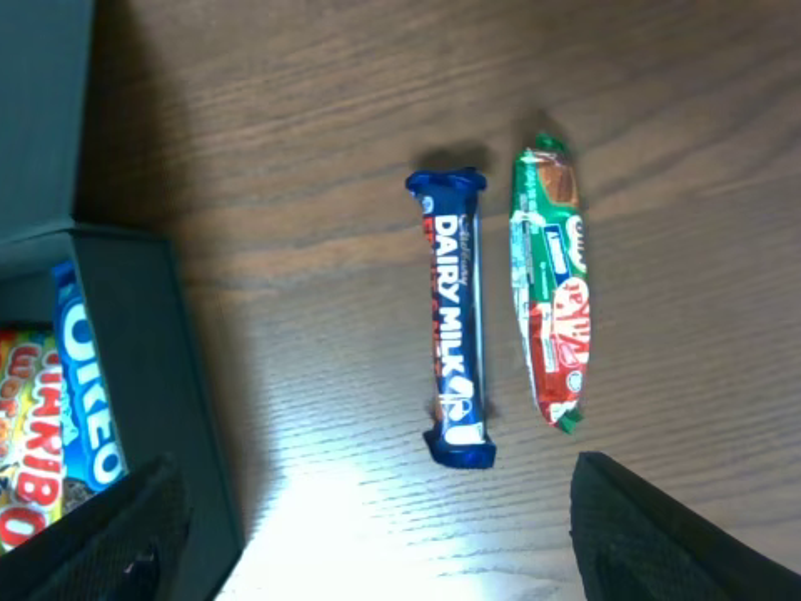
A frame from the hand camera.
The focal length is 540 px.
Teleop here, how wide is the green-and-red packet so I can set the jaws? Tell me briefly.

Approximately 33 mm.

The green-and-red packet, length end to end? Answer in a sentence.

It's 134 mm long.

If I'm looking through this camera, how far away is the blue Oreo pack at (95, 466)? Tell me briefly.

Somewhere near 239 mm.

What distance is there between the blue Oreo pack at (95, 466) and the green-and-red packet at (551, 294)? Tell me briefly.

218 mm

